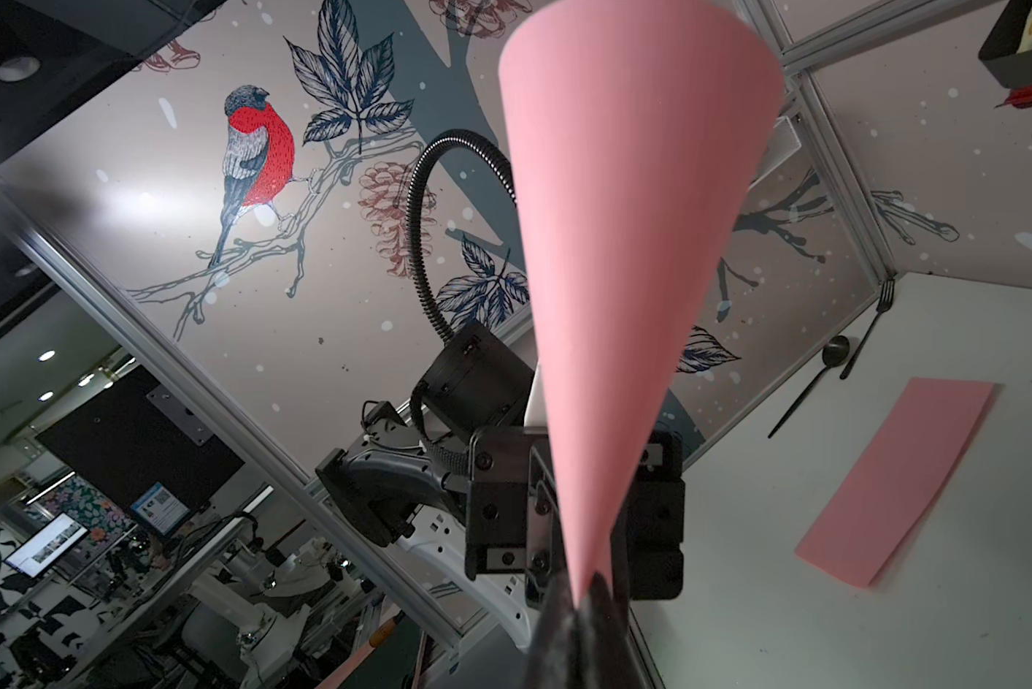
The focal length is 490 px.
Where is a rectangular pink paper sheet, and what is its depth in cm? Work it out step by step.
Position in the image: (897, 477)
Opposite edges: (830, 574), (962, 380)
Size in pixels = √((962 − 830)² + (574 − 380)²) = 235 px
Actual size ≈ 30.2 cm
Depth = focal length × actual size ÷ size in pixels = 490 × 30.2 ÷ 235 = 63.0 cm
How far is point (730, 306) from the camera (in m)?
0.912
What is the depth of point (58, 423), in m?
0.708
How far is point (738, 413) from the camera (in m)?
0.946
